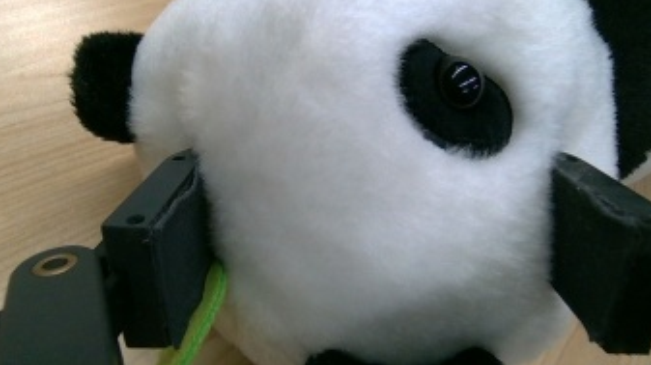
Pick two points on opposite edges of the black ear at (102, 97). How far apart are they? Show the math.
Physical size ≈ 2.7 cm
Edges: (100, 136), (107, 34)
Size in the image = √((107 - 100)² + (136 - 34)²) = 102 px
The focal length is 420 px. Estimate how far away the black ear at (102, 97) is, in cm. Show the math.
Depth = focal length · physical size / size in the image = 420 · 2.7 / 102 = 11.1 cm
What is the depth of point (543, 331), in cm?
8.5
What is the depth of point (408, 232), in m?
0.071
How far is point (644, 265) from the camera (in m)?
0.062
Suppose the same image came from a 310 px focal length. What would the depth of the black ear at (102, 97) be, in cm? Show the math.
Depth = focal length · physical size / size in the image = 310 · 2.7 / 102 = 8.2 cm
